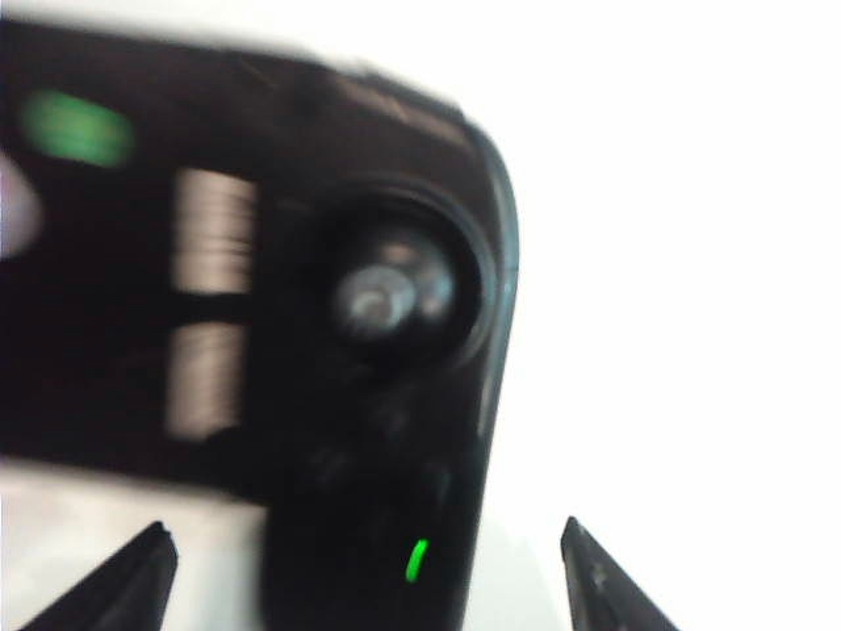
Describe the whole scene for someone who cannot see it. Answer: A blurry close-up shows a glossy black device with a rounded corner, a round lens-like feature, two pale rectangular patches and small green marks. The background is mostly bright white. Two dark gripper tips poke in from the bottom edge.
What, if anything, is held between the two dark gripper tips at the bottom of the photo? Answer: Nothing is clearly gripped between the tips; only a pale background shows beside the dark device.
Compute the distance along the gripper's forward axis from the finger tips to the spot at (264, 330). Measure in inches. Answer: 0.8
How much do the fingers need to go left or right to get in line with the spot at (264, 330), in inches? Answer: left by 0.7
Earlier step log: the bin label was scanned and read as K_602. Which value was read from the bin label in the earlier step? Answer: The bin label was read as K_602.
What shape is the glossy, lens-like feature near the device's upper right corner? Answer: Round and domed
